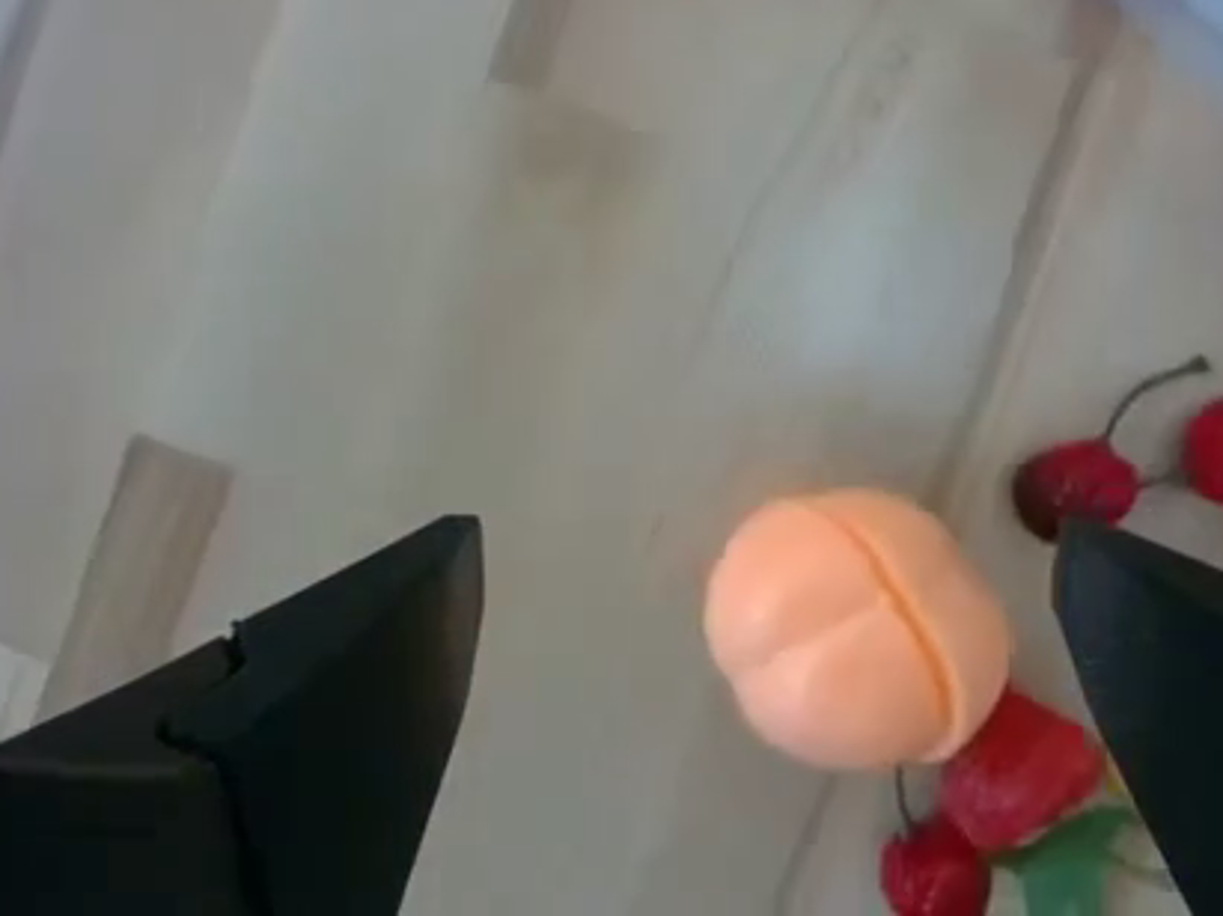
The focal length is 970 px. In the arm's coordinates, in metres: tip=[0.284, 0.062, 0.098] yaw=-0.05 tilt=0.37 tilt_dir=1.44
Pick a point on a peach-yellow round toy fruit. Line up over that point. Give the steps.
Peach-yellow round toy fruit: at (858, 626)
Going straight down, the gripper lands at: (722, 490)
Gap right in the image ≈ 0.021 m
Gap up in the image ≈ -0.020 m
Image right, in the arm's axes = (cos(yaw), sin(yaw)) = (cos(-0.05), sin(-0.05)) = (0.999, -0.050)
Image up, in the arm's axes = (-sin(yaw), cos(yaw)) = (0.050, 0.999)
Move = gap right × image right + gap up × image up = 0.021 × (0.999, -0.050) + (-0.020) × (0.050, 0.999) = (0.020, -0.021) m
New position = tip + move = (0.284, 0.062) + (0.020, -0.021) = (0.304, 0.041) m
Length of the move = √(0.020² + (-0.021)²) = 0.029 m
Lined up already (within 0.02 m)? 0.029 ≥ 0.02, so no
